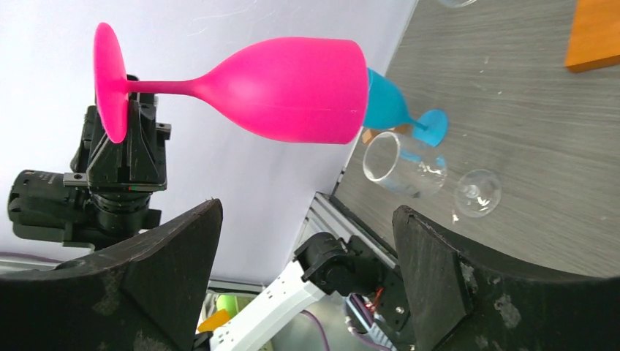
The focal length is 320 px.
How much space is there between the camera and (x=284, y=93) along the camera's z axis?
20.9 cm

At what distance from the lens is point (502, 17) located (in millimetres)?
473

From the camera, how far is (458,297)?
3.31 inches

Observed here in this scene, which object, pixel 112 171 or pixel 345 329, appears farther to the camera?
pixel 345 329

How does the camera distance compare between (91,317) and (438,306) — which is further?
(438,306)

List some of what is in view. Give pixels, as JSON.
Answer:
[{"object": "pink wine glass", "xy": [292, 91]}]

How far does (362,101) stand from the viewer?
0.221 metres

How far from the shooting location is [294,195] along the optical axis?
2.641ft

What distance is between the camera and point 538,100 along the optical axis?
1.293 feet

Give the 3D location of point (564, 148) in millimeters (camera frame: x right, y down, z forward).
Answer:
(287, -32, 354)

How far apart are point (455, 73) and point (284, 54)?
41.5 centimetres

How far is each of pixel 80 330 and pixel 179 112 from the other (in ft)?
2.108

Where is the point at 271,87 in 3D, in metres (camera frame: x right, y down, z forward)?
(-0.027, -0.059, 0.208)

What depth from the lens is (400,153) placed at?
12.99 inches

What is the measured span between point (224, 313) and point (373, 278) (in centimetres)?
49.5

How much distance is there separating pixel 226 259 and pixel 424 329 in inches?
29.24

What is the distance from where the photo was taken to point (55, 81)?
21.74 inches
